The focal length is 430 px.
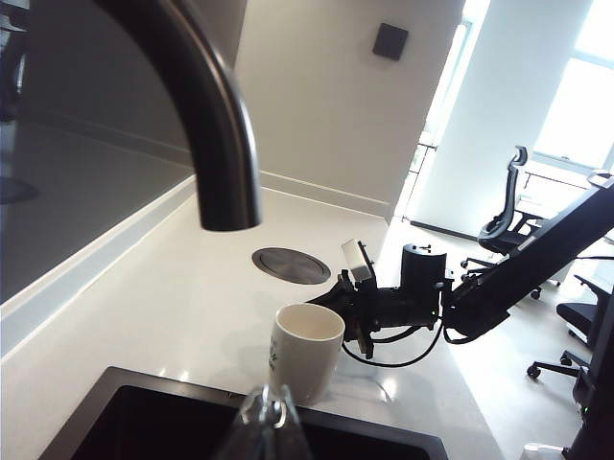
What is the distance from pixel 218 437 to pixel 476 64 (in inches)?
166.02

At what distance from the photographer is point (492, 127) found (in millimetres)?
4158

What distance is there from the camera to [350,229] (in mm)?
1235

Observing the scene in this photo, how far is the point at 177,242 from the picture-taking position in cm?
87.2

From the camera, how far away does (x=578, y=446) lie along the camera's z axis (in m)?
0.59

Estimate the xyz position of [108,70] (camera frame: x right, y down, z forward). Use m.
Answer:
(-0.275, -0.215, 0.584)

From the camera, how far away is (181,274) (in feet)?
2.47

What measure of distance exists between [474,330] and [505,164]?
13.416ft

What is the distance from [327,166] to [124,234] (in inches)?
31.05

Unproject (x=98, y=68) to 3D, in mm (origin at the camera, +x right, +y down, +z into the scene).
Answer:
(-276, -208, 557)

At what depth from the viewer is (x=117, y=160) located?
0.68 meters

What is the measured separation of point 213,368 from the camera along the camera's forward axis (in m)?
0.55

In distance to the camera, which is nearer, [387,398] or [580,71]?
[387,398]

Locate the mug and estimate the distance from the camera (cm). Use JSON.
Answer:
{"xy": [305, 350], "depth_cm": 49.6}

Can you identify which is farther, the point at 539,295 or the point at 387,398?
the point at 539,295

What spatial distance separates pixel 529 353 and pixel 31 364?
2650 millimetres

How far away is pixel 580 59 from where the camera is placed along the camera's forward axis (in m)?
4.03

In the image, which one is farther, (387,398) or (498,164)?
(498,164)
